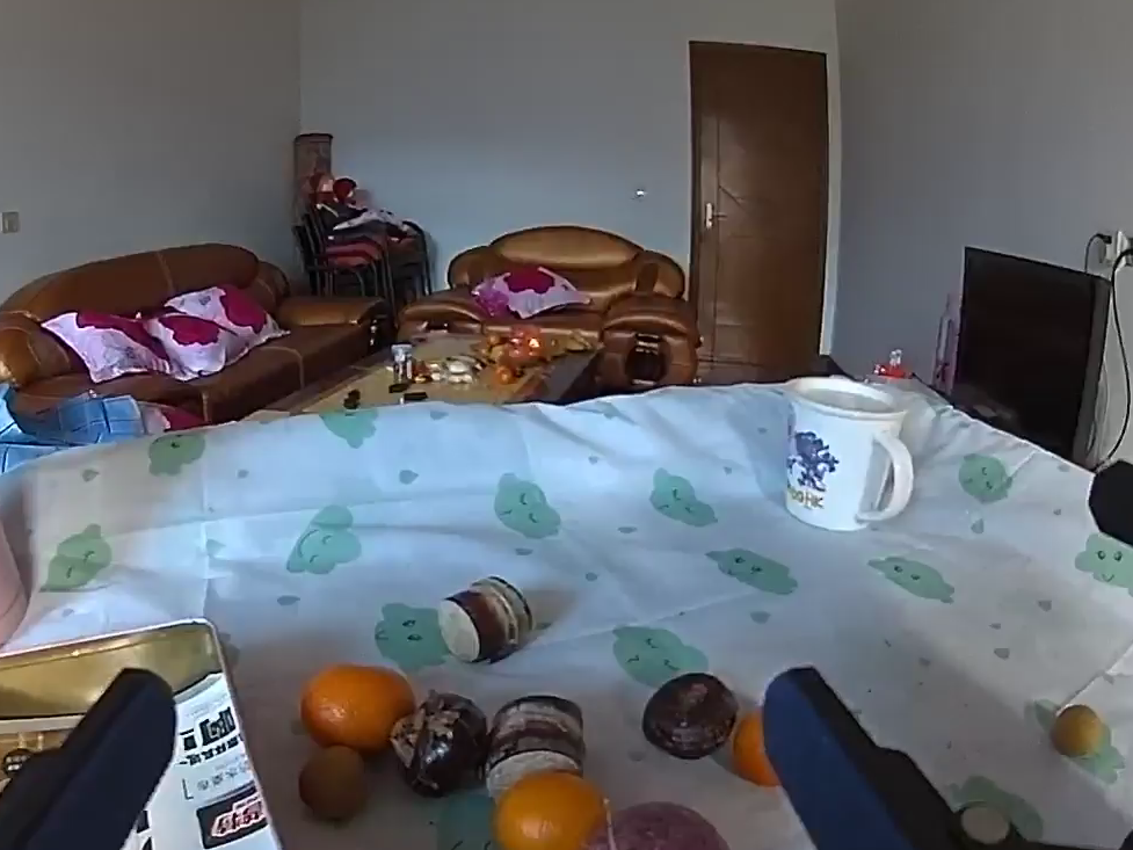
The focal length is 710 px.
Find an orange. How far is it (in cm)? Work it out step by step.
Pixel: (354, 702)
Endpoints: (302, 697), (405, 715)
Size in the image = √((405 - 302)² + (715 - 697)²) = 105 px
Real size ≈ 4.2 cm
Distance = focal length · real size / size in the image = 710 · 4.2 / 105 = 28.4 cm
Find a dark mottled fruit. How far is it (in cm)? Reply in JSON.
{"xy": [689, 718], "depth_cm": 27.5}
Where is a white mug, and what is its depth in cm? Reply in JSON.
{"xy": [849, 460], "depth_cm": 45.2}
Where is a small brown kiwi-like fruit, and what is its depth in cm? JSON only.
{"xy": [334, 791], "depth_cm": 24.8}
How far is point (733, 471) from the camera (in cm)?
54.7
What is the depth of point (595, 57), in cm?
382.5
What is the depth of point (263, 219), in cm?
412.8
